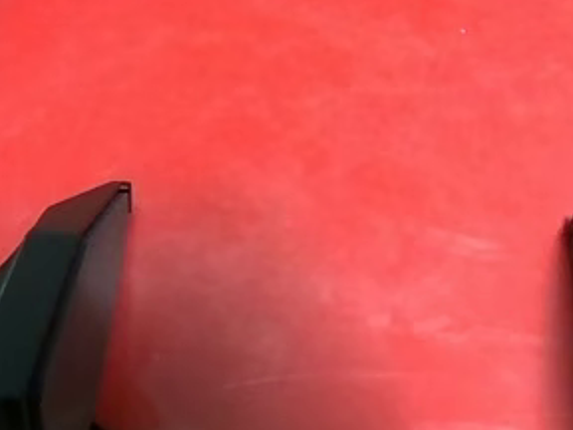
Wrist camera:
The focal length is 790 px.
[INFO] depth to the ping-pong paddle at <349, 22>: 15 cm
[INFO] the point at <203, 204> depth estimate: 13 cm
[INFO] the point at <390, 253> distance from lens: 13 cm
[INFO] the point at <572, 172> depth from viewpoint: 13 cm
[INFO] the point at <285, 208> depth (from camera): 13 cm
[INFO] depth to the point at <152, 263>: 13 cm
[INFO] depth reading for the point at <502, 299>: 12 cm
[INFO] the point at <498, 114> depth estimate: 14 cm
